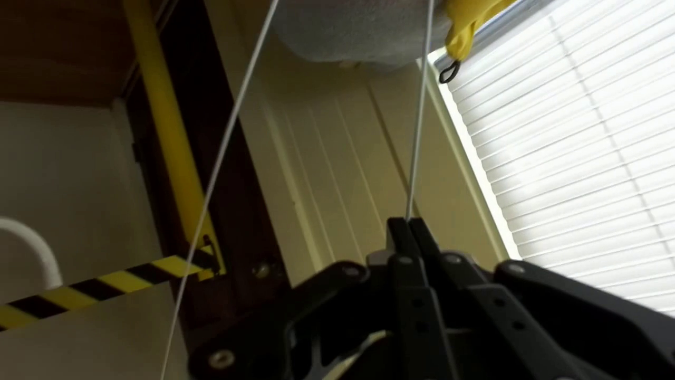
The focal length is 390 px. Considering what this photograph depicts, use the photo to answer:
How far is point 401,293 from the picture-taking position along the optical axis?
0.331 ft

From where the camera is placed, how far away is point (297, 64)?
0.97m

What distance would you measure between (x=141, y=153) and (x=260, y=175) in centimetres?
113.7

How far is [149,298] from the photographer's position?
1776 mm

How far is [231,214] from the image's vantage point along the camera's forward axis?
1296mm

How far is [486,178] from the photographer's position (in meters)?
0.67

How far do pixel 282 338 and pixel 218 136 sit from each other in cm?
127.3

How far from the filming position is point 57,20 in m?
1.36

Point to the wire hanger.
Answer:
(420, 107)

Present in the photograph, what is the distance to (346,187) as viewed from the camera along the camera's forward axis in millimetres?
906

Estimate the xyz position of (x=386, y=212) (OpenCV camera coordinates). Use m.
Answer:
(0.101, 0.044, 0.830)

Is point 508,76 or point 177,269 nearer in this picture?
point 508,76

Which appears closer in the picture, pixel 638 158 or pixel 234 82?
pixel 638 158

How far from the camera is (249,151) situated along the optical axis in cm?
115.3

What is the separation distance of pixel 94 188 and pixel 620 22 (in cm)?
200.6

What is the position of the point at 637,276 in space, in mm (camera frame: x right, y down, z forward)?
(407, 115, 529)

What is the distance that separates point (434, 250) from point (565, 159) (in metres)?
0.54
